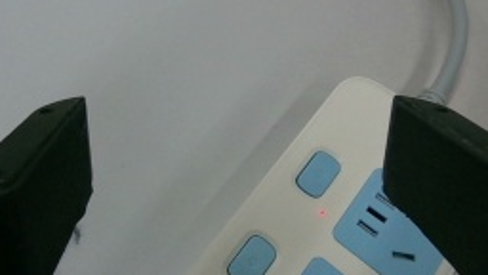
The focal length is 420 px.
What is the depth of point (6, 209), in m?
0.066
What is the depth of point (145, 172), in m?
0.199
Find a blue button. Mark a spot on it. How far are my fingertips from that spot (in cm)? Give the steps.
Where the fingertips would meet: pixel (241, 119), depth: about 11.4 cm
Blue button: pixel (254, 258), depth: about 15.0 cm
Ahead = object depth - fingertip depth = 15.0 - 11.4 = 3.6 cm
Right of the fingertips: about 0.8 cm
Down from the fingertips: about 5.3 cm
Total distance = sqrt(ahead^2 + right^2 + down^2) = sqrt(3.6^2 + 0.8^2 + 5.3^2) = 6.5 cm
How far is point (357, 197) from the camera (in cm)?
15.8
